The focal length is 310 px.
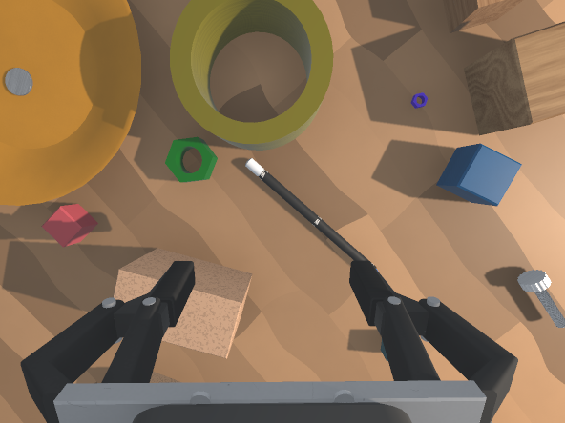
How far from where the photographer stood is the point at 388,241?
0.253 m

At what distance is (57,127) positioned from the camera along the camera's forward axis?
24.4 centimetres

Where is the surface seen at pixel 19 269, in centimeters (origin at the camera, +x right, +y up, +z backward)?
(-22.6, -5.0, -26.1)

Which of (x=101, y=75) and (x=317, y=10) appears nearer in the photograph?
(x=317, y=10)

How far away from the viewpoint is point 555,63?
18.7cm

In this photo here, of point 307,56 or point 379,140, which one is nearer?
point 307,56

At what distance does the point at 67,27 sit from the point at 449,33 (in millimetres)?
291

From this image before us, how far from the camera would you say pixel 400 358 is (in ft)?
0.310

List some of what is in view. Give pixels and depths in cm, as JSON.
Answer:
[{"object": "nut", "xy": [178, 155], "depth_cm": 23.8}, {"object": "box", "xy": [203, 306], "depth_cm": 19.7}, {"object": "block", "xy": [478, 174], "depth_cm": 21.4}, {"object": "pen", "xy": [304, 211], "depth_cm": 24.3}, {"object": "cube", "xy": [529, 78], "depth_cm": 18.8}]

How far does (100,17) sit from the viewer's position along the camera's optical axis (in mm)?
227

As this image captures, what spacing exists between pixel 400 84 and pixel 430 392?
224mm

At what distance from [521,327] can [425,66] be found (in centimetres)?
22.8

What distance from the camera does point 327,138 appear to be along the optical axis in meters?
0.245

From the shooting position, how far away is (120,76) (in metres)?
0.228

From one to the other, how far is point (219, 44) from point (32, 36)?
0.146 meters

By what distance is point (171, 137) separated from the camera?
247mm

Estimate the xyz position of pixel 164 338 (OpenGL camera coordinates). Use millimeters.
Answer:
(-77, -84, -200)
